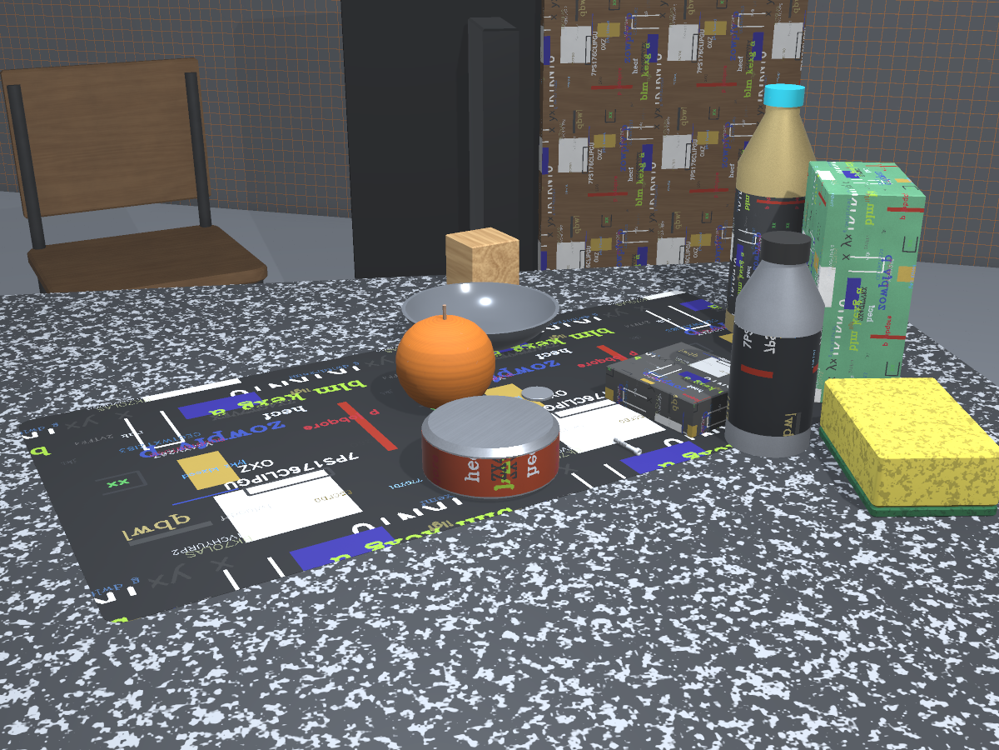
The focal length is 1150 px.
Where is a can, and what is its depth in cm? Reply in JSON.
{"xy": [490, 447], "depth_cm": 67.2}
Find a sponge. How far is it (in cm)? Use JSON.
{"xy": [909, 448], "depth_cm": 65.9}
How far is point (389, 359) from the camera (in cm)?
89.3
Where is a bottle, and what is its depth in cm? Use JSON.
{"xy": [775, 352], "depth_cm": 71.0}
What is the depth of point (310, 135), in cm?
451.1
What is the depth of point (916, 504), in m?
0.664
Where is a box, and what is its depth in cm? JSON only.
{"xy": [862, 264], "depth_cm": 77.4}
